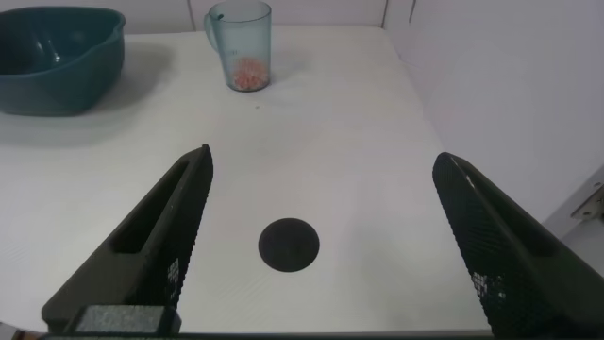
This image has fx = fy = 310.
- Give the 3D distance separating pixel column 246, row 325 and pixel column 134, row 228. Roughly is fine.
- Just about 19 centimetres.
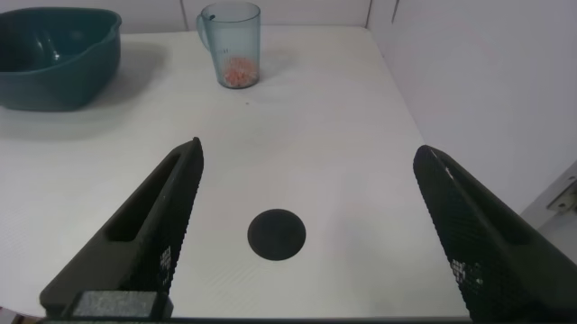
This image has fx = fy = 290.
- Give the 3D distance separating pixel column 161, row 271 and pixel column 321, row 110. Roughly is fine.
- Just about 38 centimetres.
